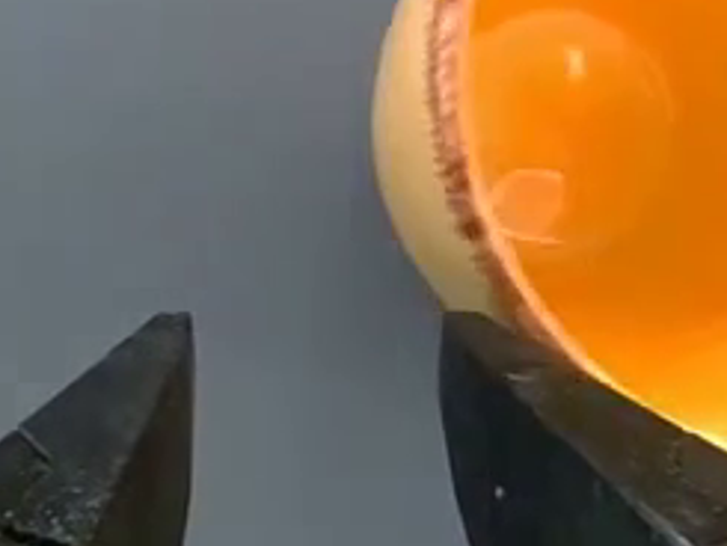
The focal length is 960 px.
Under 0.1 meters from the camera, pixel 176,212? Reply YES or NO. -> NO
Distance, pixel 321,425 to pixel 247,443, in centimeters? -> The distance is about 1.7 centimeters.
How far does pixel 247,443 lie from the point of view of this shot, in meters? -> It's 0.214 meters away.
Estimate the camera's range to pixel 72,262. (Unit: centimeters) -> Its depth is about 20.7 centimeters.
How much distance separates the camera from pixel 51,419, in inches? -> I'd estimate 3.0 inches.
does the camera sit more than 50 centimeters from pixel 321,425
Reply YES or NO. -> NO
